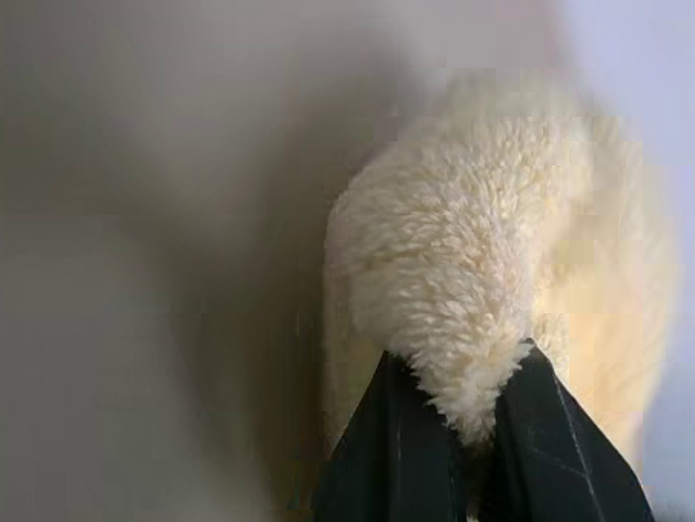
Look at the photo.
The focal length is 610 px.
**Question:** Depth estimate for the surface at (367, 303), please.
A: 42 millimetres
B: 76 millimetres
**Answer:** B

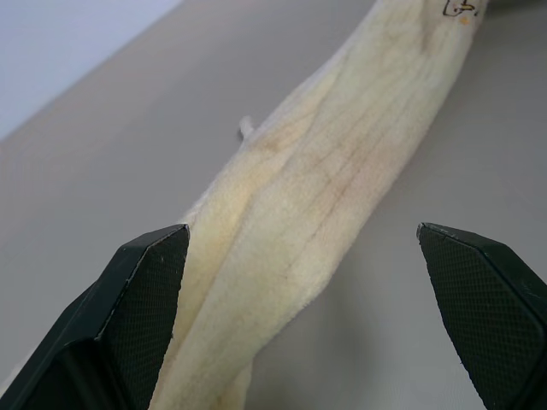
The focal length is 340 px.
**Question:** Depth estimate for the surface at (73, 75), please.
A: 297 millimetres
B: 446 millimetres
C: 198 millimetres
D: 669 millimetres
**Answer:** B

